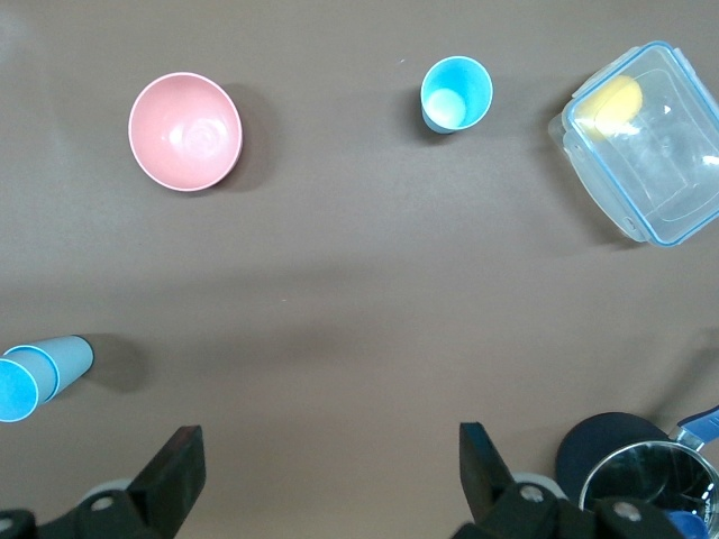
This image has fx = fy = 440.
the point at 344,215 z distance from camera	56.1 centimeters
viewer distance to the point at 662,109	48.3 centimeters
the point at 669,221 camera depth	49.0 centimeters
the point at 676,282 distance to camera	56.0 centimeters
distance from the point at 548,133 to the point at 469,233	15.8 centimeters
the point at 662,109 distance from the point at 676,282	22.3 centimeters
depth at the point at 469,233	56.0 centimeters
